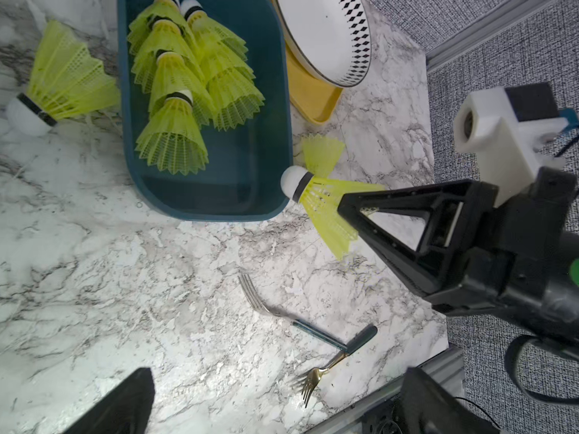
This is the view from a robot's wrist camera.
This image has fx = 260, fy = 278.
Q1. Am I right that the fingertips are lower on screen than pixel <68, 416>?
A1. No.

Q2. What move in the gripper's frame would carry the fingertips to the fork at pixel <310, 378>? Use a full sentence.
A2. The fingertips will meet the fork at pixel <310, 378> after a gripper-frame move of 5.2 centimetres right, 24.1 centimetres down and 17.2 centimetres forward.

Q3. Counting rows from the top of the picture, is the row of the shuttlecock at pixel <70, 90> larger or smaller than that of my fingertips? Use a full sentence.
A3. The row number is smaller for the shuttlecock at pixel <70, 90>.

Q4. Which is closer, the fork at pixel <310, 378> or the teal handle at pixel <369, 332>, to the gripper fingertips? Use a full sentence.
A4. For the fork at pixel <310, 378> versus the teal handle at pixel <369, 332>, the item nearer the tool tip is the fork.

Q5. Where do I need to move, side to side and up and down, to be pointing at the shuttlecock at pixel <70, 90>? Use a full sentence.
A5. Getting the TCP in line with the shuttlecock at pixel <70, 90> takes 15.6 centimetres left and 9.2 centimetres up.

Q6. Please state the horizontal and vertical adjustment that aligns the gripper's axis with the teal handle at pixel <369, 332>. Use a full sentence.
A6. To center the teal handle at pixel <369, 332> on the tool axis, the gripper moves 16.3 centimetres right and 24.6 centimetres down.

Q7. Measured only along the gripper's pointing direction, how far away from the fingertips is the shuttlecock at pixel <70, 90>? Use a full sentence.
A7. Ignoring sideways offset, the shuttlecock at pixel <70, 90> is ahead of the fingertips along the gripper's pointing direction by 16.1 centimetres.

